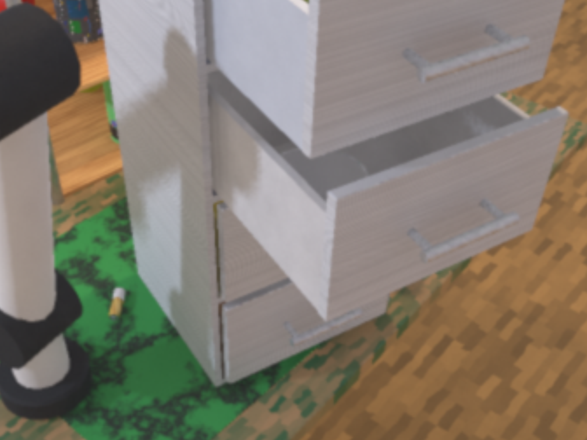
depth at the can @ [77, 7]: 1.249 m.
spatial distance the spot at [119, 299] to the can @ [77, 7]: 0.457 m.
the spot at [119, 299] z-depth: 1.100 m.
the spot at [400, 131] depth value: 0.909 m.
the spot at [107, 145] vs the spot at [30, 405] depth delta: 0.439 m.
